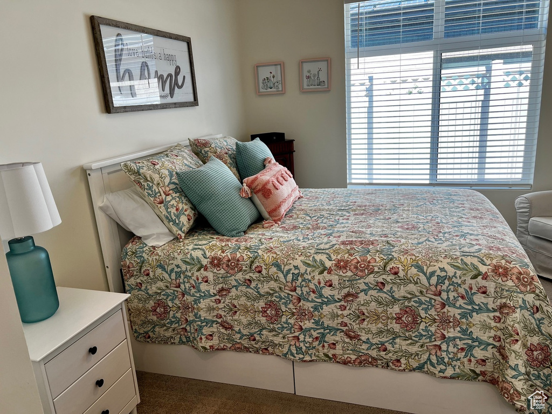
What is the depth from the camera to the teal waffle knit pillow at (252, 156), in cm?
264.1
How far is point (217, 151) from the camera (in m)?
2.611
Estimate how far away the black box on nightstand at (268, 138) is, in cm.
372.7
